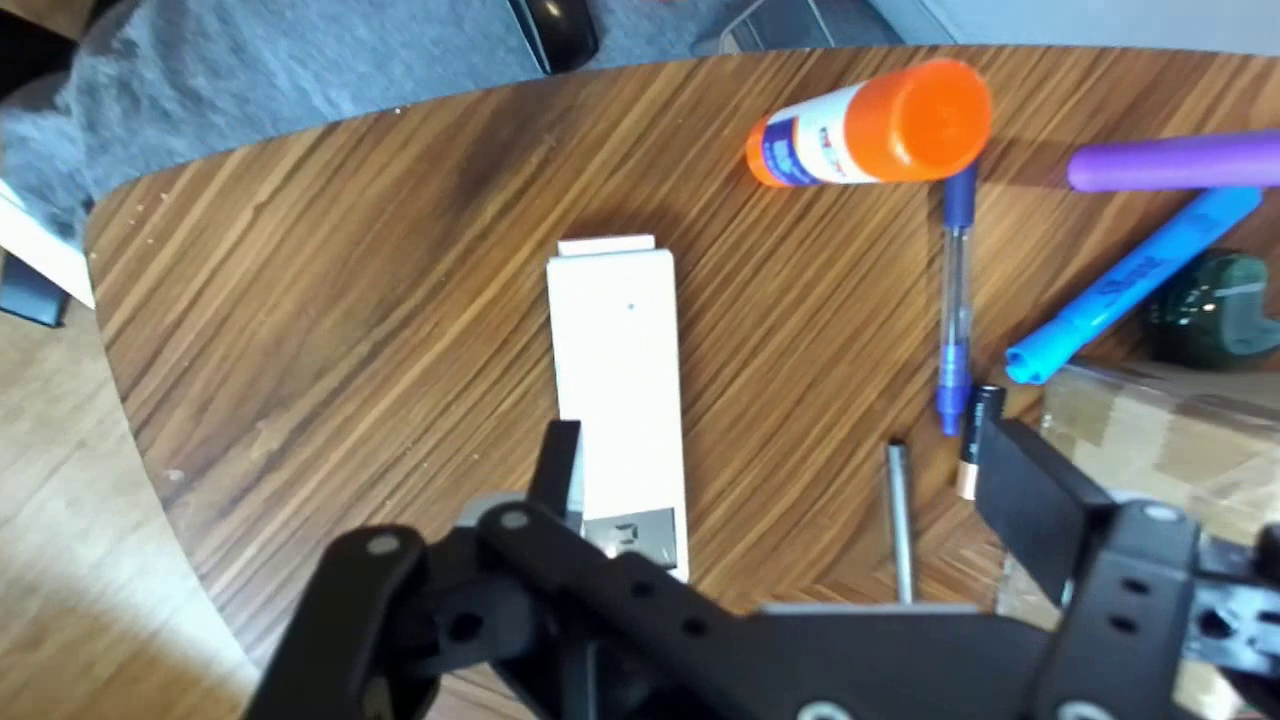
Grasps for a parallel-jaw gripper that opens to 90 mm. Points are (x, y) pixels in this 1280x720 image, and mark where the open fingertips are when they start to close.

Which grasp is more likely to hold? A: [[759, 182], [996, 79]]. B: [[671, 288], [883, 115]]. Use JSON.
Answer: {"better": "A", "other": "finger_hits_object"}

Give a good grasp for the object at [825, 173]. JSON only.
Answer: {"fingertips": [[867, 36], [886, 222]]}

